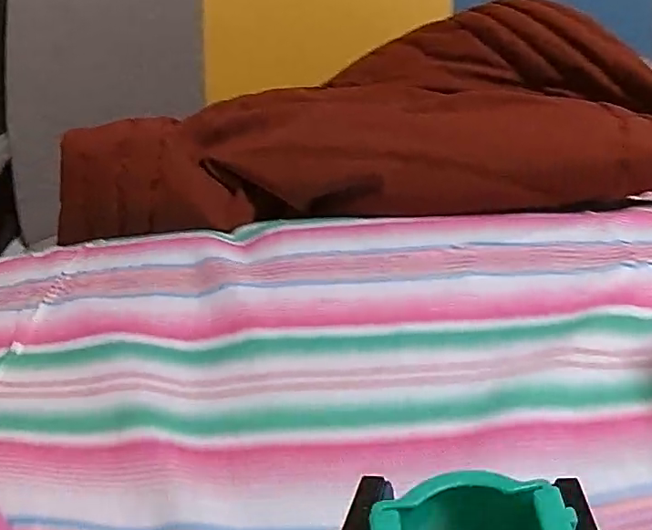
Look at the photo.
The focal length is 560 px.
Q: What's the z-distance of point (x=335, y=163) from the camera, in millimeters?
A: 362
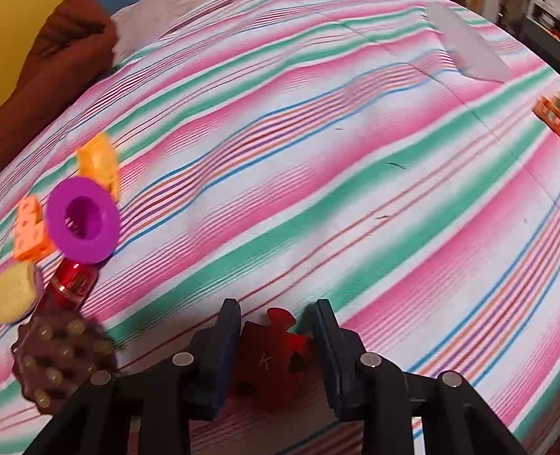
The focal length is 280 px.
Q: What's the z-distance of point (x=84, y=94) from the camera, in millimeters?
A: 257
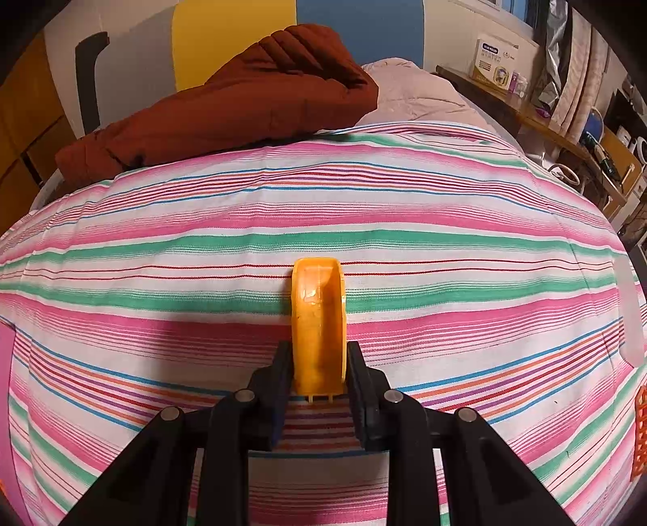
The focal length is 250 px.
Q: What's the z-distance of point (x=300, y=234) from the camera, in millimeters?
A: 165
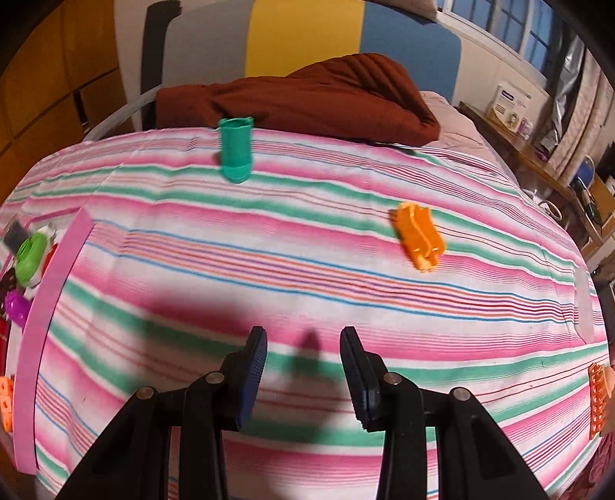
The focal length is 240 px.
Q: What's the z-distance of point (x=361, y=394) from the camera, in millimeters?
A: 73
